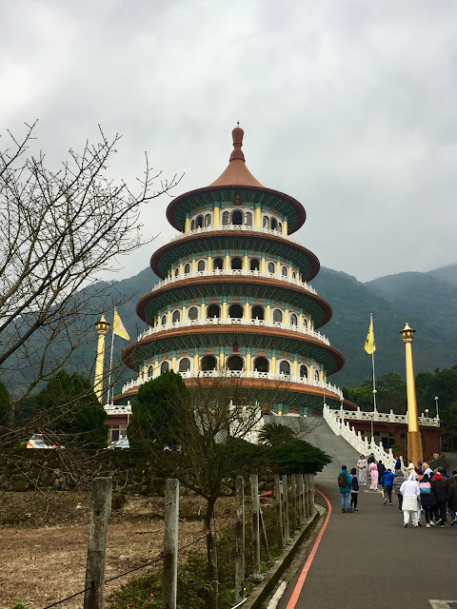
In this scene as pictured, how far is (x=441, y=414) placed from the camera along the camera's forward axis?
60125mm

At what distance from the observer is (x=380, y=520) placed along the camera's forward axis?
56.0 ft

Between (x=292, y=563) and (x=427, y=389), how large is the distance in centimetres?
6249

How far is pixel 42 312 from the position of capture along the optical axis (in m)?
5.77

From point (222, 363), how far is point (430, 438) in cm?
1960

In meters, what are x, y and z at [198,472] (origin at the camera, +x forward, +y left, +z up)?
(13.27, 0.67, -3.76)

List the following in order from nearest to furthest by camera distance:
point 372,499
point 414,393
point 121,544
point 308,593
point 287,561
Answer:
point 308,593, point 287,561, point 121,544, point 372,499, point 414,393

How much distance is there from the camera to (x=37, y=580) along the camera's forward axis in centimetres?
948

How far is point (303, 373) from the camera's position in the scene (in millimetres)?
42531

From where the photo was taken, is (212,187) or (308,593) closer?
(308,593)

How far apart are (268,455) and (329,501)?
2805 millimetres

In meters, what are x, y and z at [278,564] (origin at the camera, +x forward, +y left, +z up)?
(9.64, -0.81, -4.23)

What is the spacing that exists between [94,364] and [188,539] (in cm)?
898

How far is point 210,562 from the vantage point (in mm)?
8055

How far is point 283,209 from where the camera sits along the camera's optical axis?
4788 cm

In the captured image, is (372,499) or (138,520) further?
(372,499)

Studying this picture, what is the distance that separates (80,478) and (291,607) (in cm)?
341

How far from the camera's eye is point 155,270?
49.5 metres

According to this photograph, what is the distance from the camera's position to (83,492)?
1958 cm

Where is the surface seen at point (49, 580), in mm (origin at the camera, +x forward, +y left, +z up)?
(9461, 2846, -4409)

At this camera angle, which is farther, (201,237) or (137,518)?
(201,237)

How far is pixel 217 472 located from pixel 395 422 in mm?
33409

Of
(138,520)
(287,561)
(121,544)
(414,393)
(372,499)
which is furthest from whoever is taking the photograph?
(414,393)
